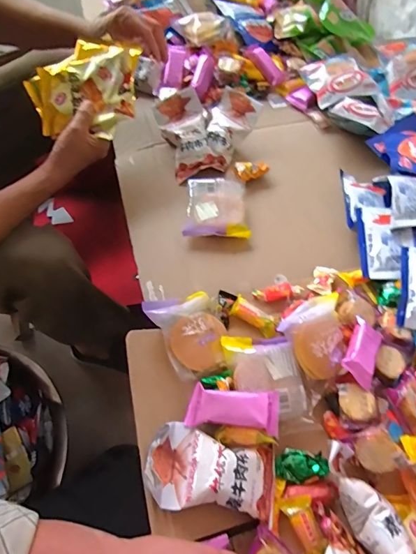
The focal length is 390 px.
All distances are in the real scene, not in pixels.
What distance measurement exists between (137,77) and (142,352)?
1.799 ft

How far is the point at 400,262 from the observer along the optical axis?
526 mm

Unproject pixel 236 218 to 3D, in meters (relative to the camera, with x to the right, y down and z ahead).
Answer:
(0.043, -0.088, 0.579)

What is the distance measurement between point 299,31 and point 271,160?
0.354 meters

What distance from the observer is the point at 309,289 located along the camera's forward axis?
520 mm

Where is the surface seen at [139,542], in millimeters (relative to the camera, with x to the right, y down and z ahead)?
(-60, 234, 349)

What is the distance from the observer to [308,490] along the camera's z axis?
15.92 inches

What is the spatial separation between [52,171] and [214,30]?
0.471m

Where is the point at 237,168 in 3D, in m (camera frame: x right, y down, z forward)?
(0.048, -0.174, 0.621)

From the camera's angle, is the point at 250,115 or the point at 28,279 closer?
the point at 28,279

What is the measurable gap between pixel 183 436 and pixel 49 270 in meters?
0.305

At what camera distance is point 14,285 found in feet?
1.805

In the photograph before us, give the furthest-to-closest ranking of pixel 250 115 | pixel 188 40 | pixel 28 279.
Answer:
pixel 188 40 > pixel 250 115 > pixel 28 279

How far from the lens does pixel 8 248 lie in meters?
0.526

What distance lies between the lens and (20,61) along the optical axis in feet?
2.533

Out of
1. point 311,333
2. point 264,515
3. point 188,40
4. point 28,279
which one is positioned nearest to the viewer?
point 264,515

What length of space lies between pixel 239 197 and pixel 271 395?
311 mm

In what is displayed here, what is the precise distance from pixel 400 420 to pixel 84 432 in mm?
765

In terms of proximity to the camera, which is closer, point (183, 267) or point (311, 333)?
point (311, 333)

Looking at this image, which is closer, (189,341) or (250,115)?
(189,341)

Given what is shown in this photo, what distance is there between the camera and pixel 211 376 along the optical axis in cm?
45.6

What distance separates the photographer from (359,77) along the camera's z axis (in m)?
0.700

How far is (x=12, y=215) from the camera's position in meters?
0.552
